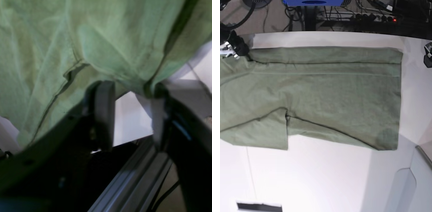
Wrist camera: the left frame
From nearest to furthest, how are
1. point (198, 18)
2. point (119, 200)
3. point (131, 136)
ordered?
point (198, 18) < point (131, 136) < point (119, 200)

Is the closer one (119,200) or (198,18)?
(198,18)

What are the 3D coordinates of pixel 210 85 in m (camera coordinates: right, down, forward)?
(0.068, -0.013, 0.095)

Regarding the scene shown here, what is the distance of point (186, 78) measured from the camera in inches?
3.67

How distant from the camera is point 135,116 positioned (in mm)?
154

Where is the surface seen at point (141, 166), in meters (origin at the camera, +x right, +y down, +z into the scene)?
(0.070, 0.117, 0.305)

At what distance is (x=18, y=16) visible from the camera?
166 millimetres

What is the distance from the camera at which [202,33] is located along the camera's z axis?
8.0 cm

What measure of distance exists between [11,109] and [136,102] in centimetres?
35.4

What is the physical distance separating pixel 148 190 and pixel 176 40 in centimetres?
28.6

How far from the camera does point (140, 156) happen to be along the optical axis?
31.8cm

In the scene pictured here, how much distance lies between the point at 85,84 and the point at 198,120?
0.334 ft

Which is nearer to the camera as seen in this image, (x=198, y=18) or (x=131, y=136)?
(x=198, y=18)

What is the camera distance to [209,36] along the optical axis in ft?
0.267

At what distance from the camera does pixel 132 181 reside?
29.1 cm

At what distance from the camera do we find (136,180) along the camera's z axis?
29.1cm

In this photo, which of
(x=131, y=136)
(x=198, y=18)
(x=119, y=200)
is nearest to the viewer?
(x=198, y=18)

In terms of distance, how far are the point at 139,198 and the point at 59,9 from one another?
0.297 meters

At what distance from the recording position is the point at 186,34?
7.9cm

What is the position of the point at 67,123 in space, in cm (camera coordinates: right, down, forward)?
(-1.8, 0.8, 8.2)

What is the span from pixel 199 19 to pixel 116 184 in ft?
0.945

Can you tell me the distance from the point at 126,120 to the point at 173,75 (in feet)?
0.259
